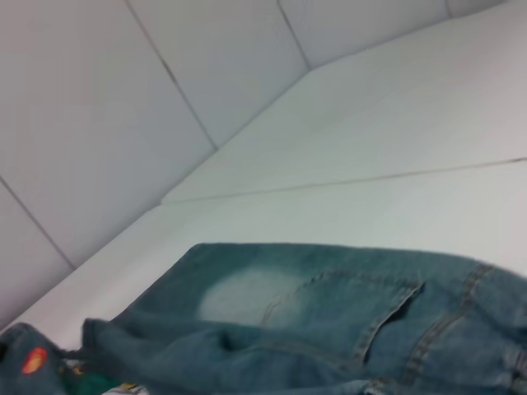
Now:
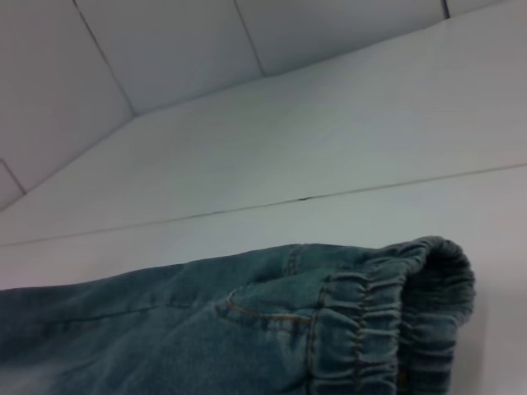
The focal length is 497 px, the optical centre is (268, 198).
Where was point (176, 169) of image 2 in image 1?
[359, 127]
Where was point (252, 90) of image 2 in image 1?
[434, 35]
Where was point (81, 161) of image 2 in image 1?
[262, 118]
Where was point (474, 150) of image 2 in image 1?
out of view
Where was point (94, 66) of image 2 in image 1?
[271, 24]
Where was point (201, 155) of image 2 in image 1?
[384, 112]
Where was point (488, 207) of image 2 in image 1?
out of view
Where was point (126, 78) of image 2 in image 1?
[301, 33]
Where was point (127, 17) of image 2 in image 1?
out of view
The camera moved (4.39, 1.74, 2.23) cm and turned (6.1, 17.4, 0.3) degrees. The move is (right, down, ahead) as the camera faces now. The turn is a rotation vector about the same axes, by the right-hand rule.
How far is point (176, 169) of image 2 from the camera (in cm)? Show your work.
Match in image 1: (359, 127)
Lens distortion: small
With the camera's turn undone = (359, 127) rotated by (-6.1, -17.4, -0.3) degrees = (206, 181)
Shift in x = 206 − 176 = 30 px
Pixels from centre = 206 − 268 = -62 px
Depth = (focal length × move right − pixels from centre × move ahead) / shift = (497 × 4.39 − (-62) × 2.23) / 30 = (2181.83 − (-138.26)) / 30 = 2320.09 / 30 = 77.3 cm
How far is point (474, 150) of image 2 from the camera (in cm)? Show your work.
Match in image 1: out of view, so can't triangulate
Estimated depth ≈ 46.3 cm
